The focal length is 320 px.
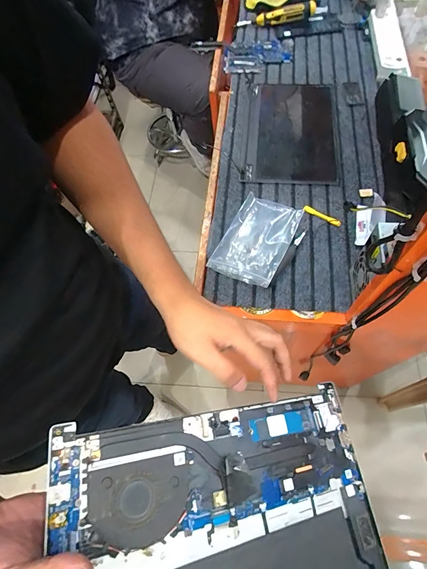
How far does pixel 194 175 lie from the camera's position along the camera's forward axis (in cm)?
182.4

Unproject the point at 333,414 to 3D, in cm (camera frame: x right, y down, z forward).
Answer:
(15.0, 16.3, 38.8)

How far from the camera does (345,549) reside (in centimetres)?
32.5

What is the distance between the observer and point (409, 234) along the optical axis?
1.013 feet

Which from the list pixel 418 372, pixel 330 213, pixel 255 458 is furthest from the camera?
pixel 418 372

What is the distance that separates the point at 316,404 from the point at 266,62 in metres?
0.897

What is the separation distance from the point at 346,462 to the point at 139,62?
4.779 feet

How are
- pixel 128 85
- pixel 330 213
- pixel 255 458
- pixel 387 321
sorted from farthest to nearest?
pixel 128 85, pixel 330 213, pixel 387 321, pixel 255 458

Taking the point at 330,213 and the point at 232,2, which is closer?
the point at 330,213

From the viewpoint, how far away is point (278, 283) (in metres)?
0.583

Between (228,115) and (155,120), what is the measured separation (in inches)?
45.57

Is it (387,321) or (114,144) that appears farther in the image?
(387,321)

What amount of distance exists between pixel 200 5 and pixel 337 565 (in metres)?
1.579

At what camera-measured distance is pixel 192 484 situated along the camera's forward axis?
1.013ft

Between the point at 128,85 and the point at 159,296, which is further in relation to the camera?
the point at 128,85

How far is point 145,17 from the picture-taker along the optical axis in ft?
3.845

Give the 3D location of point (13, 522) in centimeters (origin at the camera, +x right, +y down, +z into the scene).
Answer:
(-17.1, 20.6, 28.8)

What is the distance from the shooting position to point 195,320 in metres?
0.337

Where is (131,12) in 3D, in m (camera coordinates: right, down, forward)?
(-0.284, -0.961, 1.159)

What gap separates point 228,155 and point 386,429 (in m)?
1.124

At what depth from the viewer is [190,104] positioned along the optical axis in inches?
47.57

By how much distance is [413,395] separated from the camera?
1000 millimetres

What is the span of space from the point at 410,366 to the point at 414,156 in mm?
998
